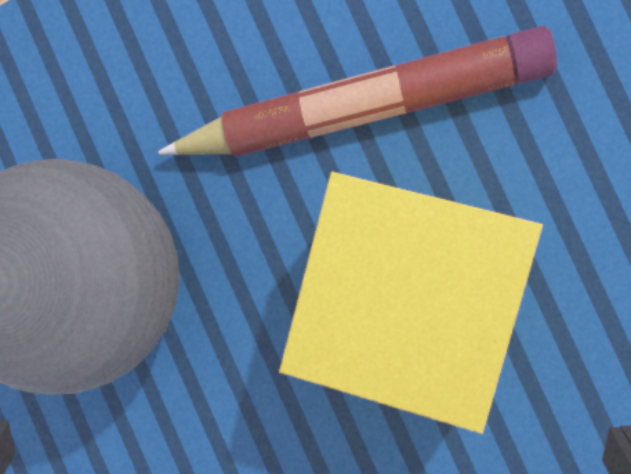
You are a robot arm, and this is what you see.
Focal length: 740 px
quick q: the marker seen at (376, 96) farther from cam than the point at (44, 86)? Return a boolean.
False

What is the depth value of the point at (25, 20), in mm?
213 mm.

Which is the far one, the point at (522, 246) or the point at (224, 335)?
The point at (224, 335).

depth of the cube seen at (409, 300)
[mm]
150 mm.

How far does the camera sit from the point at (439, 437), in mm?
191 mm.

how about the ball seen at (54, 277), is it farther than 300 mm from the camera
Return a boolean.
False

